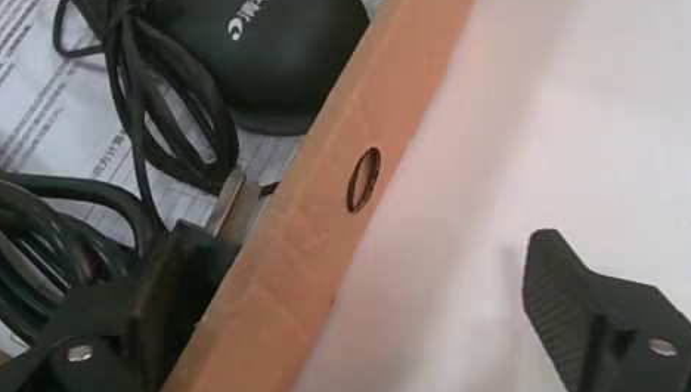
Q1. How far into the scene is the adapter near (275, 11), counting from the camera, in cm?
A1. I'd say 19.0 centimetres.

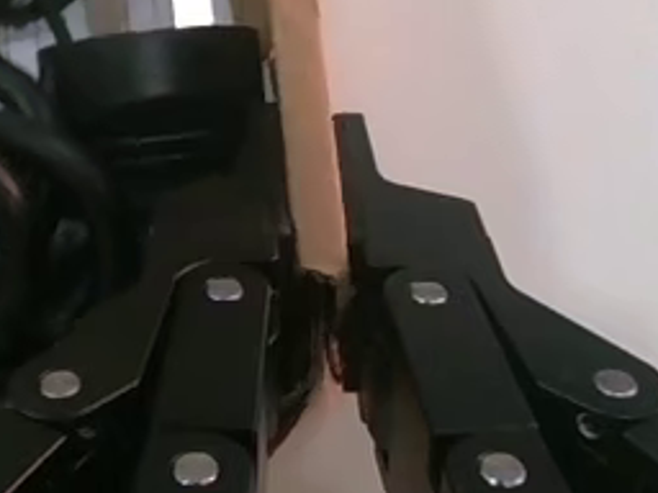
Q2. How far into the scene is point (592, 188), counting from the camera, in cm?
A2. I'd say 20.1 centimetres.

